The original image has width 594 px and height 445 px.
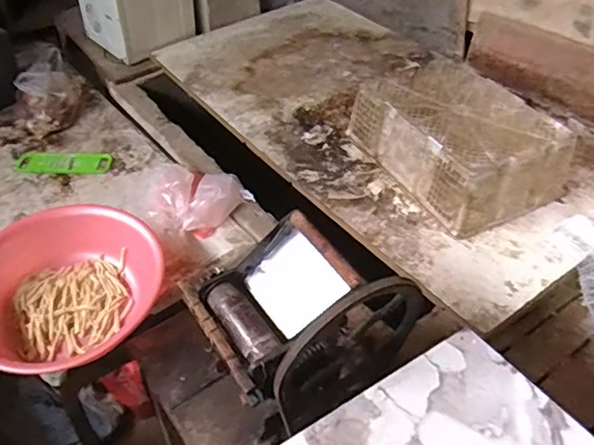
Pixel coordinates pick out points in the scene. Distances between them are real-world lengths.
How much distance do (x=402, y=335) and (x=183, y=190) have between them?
687 millimetres

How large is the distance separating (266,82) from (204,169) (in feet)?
1.739

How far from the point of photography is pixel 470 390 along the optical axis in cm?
77.4

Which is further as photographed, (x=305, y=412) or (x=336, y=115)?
(x=336, y=115)

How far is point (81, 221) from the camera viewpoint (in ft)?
3.874

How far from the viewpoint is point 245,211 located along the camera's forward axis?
134.0 centimetres

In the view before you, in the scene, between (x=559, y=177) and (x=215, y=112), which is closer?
(x=559, y=177)

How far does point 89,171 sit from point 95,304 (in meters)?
0.492

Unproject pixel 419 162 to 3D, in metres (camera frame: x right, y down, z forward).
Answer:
(0.282, -0.140, 1.311)

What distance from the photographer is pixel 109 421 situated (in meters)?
1.508

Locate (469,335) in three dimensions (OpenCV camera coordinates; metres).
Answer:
(0.254, 0.170, 0.853)

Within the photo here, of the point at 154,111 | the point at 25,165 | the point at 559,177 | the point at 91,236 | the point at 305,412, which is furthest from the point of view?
the point at 154,111

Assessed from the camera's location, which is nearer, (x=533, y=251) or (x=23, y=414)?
(x=533, y=251)

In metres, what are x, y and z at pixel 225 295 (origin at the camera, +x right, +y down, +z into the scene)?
(-0.115, 0.117, 0.861)

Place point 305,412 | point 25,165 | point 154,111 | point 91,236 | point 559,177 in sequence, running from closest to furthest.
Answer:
1. point 305,412
2. point 91,236
3. point 559,177
4. point 25,165
5. point 154,111

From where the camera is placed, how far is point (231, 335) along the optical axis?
2.695 feet

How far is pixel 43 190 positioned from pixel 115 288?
46.2 cm

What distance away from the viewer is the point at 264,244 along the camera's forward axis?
0.895 meters

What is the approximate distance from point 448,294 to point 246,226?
47.8 cm

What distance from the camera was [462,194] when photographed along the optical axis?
1245 millimetres

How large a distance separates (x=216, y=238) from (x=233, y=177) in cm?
19.9

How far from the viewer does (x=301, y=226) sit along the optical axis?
863 mm

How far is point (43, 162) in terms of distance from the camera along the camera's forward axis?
149.0cm
